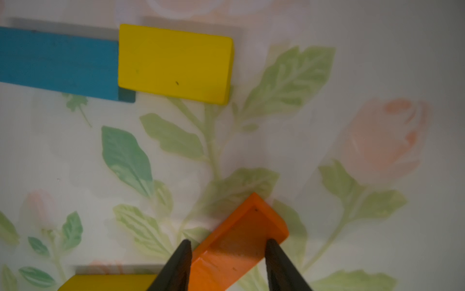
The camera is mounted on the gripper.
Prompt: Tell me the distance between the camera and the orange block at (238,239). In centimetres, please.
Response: about 9.4 centimetres

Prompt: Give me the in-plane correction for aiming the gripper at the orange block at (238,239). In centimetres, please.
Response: right 0.5 centimetres, up 0.2 centimetres

